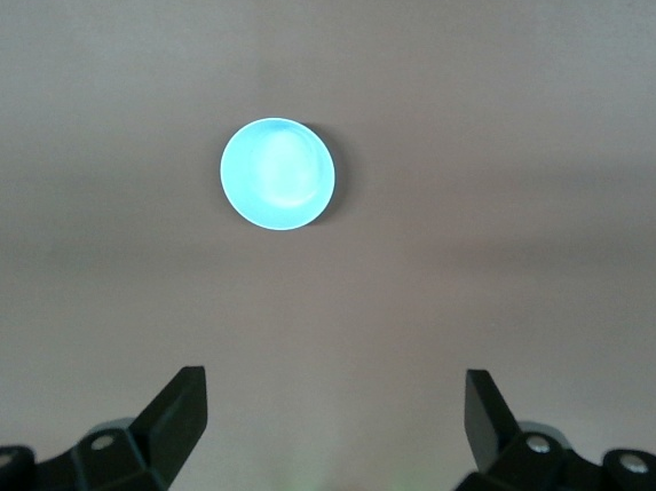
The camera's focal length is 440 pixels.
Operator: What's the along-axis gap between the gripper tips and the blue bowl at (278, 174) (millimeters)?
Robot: roughly 358 millimeters
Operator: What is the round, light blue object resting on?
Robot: The round, light blue object is resting on a plain grey surface.
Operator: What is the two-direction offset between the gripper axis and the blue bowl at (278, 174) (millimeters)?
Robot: 90 millimeters to the left and 69 millimeters up
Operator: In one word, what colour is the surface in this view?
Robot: Grey
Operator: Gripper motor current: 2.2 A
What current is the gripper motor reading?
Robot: 2.2 A
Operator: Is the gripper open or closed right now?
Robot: It's open
